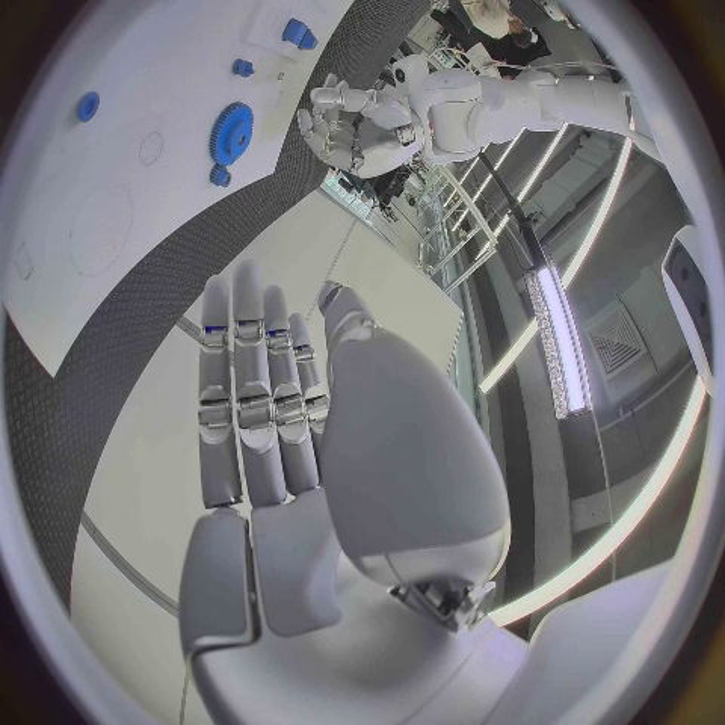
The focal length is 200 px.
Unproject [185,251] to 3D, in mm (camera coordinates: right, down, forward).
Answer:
(-209, -108, 182)

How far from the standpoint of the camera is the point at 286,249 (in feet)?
3.280

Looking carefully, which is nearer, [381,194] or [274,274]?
[274,274]

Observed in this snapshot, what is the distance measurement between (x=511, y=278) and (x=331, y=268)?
90.80 inches

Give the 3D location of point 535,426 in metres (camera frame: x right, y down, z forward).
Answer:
(1.635, 0.472, 1.388)

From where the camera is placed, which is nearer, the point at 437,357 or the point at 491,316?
the point at 437,357

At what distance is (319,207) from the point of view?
1.018 metres

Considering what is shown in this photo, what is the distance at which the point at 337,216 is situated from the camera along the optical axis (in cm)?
104.5

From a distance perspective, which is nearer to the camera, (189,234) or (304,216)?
(189,234)

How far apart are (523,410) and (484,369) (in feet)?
1.804

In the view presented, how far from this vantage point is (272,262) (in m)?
0.987

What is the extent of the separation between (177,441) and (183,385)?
0.248 metres

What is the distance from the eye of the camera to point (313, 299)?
41.22 inches

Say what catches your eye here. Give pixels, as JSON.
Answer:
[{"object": "blue gear", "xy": [234, 127]}]

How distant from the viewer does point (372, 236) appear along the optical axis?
107.3 centimetres

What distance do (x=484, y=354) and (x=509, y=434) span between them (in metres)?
0.759

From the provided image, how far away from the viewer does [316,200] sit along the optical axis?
1.010 m

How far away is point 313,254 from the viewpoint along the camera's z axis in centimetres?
103.7
